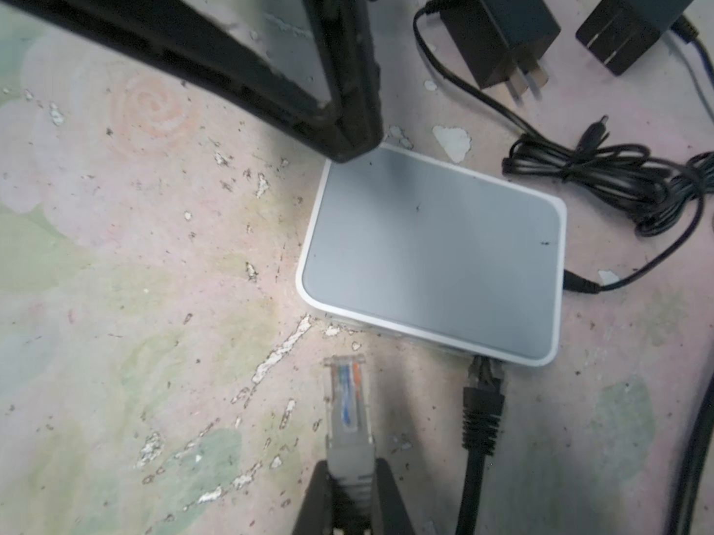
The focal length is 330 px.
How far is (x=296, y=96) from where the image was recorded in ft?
0.255

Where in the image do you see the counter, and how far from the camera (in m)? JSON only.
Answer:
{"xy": [99, 286], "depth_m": 0.128}

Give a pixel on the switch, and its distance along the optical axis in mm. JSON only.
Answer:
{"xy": [428, 257], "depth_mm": 129}

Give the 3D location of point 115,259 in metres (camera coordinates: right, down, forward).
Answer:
(-0.098, -0.003, 0.132)

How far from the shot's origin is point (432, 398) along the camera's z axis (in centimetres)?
13.7

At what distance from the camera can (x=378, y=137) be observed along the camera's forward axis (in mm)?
87

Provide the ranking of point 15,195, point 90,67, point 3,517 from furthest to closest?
point 90,67, point 15,195, point 3,517

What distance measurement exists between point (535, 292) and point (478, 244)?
0.028 meters

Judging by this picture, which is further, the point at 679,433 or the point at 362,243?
the point at 679,433

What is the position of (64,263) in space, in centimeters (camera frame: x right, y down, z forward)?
(-11.6, -0.1, 12.8)

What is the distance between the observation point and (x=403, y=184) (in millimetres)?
136

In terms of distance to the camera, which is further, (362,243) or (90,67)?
(90,67)

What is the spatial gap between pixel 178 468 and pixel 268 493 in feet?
0.113

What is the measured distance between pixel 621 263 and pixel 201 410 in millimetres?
206

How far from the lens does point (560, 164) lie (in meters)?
0.157

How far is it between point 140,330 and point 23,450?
2.07 inches

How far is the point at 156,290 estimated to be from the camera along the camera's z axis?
0.131 m

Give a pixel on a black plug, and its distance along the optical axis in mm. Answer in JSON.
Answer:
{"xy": [485, 388], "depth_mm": 127}

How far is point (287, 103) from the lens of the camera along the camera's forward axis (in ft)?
0.253

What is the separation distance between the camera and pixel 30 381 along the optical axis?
115mm
